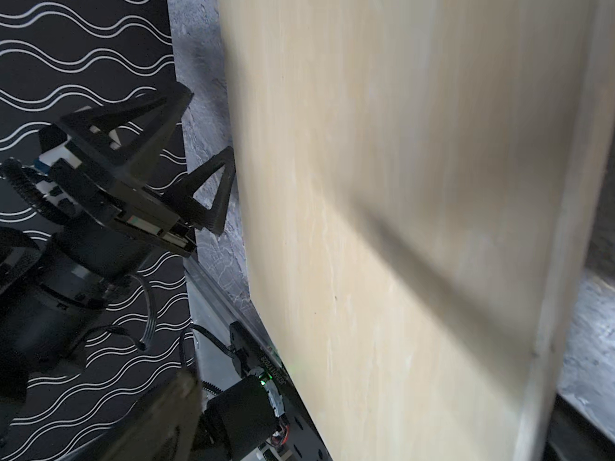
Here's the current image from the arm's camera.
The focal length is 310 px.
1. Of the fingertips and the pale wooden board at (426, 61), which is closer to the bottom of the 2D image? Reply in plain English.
The fingertips are nearer the bottom of the 2D image than the pale wooden board at (426, 61).
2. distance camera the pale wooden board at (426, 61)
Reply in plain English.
The image puts the pale wooden board at a depth of 8.4 centimeters.
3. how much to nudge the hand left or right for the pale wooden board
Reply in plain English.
The left-right offset of the pale wooden board with respect to the end effector is 1.8 centimeters right.
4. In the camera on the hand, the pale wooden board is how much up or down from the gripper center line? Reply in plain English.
To bring the jaws onto the pale wooden board vertically in the wrist view, the gripper should travel 8.3 centimeters up.
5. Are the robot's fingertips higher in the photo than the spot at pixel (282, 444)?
Yes.
